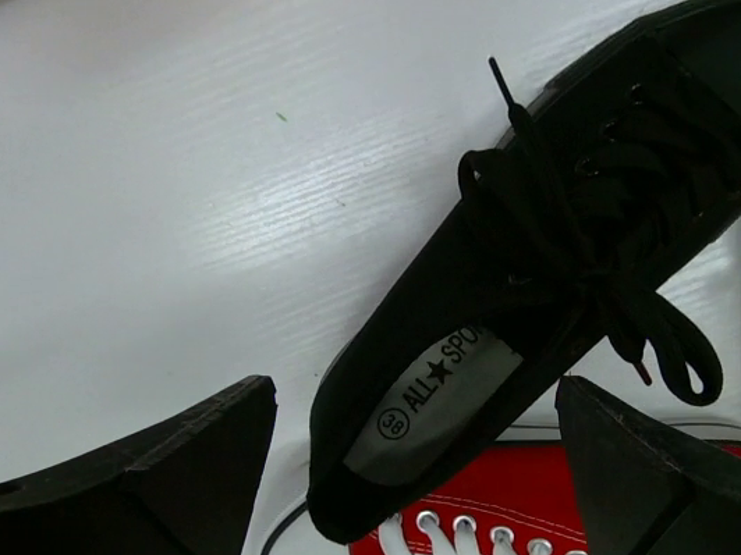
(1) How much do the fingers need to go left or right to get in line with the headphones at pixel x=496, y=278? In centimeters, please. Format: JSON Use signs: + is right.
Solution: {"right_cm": null}
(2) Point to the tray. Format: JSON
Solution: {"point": null}
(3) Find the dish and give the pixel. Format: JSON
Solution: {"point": null}
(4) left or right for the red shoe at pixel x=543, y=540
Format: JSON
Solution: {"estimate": "right"}
